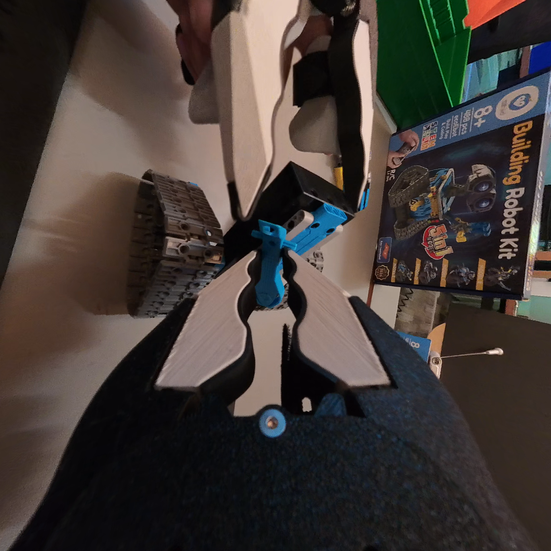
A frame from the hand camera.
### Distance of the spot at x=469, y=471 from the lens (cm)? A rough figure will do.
5 cm

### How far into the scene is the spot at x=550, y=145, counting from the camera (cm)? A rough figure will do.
274 cm

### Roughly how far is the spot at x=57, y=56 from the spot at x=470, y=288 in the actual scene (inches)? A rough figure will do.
20 in

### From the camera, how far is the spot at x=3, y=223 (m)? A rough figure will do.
0.14 m

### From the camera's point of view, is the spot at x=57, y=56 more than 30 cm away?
no

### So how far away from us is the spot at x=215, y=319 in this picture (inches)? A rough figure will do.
3 in

